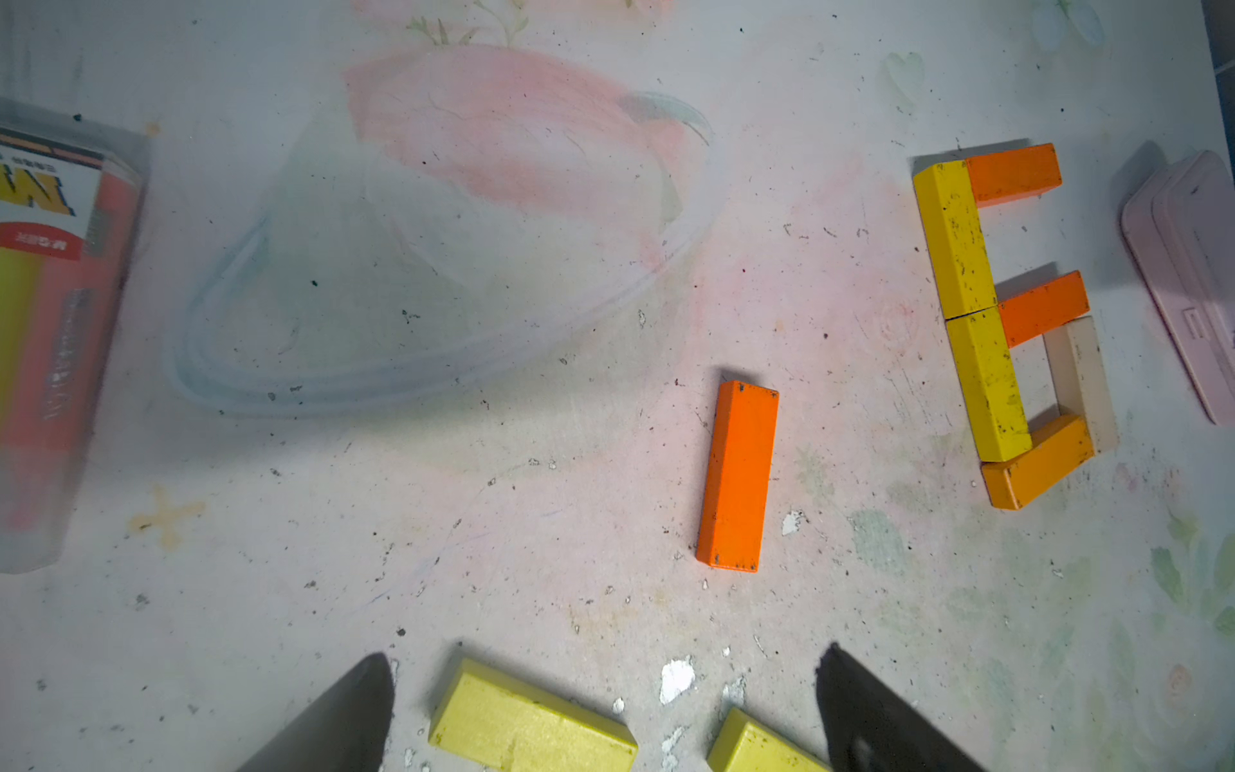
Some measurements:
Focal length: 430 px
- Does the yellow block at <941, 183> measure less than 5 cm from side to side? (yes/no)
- Yes
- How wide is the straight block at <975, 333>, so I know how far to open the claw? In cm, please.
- 3.5 cm, roughly.
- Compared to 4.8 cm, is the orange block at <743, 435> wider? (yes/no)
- No
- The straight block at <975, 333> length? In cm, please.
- I'd put the straight block at <975, 333> at 8.9 cm.
